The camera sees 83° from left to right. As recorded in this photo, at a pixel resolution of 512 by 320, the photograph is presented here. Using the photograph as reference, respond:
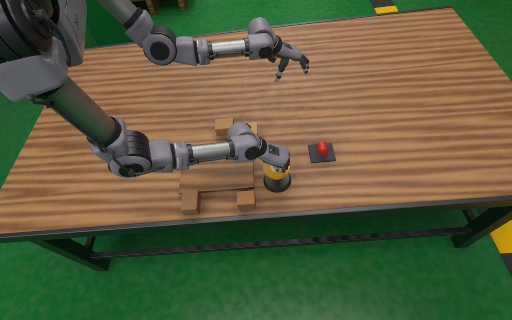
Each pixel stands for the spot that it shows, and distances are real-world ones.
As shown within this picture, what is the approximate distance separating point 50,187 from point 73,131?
1.016 ft

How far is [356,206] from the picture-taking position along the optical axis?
1038mm

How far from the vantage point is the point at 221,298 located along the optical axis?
64.13 inches

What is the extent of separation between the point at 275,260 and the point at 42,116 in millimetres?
1487

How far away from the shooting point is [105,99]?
59.18 inches

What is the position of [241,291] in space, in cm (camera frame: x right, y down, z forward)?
(-8.3, 75.0, 163.9)

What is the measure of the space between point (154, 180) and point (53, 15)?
0.792 metres

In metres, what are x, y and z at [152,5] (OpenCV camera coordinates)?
(-1.221, -1.823, 3.390)

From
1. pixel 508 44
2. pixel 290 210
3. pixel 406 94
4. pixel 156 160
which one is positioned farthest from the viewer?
pixel 508 44

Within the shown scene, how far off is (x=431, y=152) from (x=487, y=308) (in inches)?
39.37

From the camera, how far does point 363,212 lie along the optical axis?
3.382 ft

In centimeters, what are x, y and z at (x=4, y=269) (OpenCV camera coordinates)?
(-162.4, 70.7, 185.5)

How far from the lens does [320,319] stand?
1523 mm

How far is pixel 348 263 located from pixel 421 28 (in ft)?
4.511

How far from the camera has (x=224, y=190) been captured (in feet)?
3.665

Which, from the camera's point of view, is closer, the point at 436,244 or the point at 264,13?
the point at 436,244

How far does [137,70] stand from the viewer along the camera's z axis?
161.6 centimetres

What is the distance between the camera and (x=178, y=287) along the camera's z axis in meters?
1.686

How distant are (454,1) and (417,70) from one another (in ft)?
7.976

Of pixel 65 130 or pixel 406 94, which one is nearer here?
pixel 406 94

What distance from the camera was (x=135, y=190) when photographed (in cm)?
116.7

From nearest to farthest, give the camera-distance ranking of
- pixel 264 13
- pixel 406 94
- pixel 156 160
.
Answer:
pixel 156 160 < pixel 406 94 < pixel 264 13

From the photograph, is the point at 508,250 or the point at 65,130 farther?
the point at 508,250
